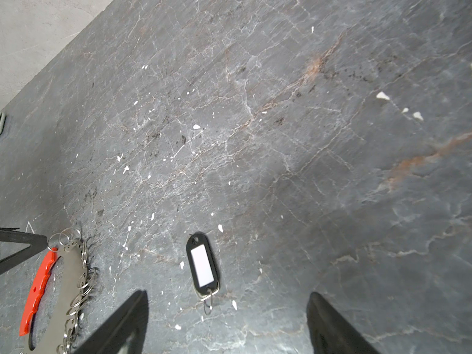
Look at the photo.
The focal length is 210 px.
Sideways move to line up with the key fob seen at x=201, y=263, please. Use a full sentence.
The lateral offset of the key fob seen at x=201, y=263 from the gripper fingertips is 0.025 m to the left.
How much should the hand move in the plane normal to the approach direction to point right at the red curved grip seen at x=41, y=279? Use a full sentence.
In the end effector's frame, pointing the fingers straight at the red curved grip seen at x=41, y=279 calls for a shift of 0.264 m to the left and 0.152 m down.
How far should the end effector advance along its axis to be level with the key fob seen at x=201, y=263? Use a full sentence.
In the gripper's forward direction, the gap from the tips to the key fob seen at x=201, y=263 measures 0.067 m.
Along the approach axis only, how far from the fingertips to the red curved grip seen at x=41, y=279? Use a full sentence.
Depth-wise, along the approach, the red curved grip seen at x=41, y=279 lies in front of the fingers by 0.136 m.
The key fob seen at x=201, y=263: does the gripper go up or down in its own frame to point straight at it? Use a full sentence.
In the end effector's frame, pointing straight at the key fob seen at x=201, y=263 requires the gripper to move down.
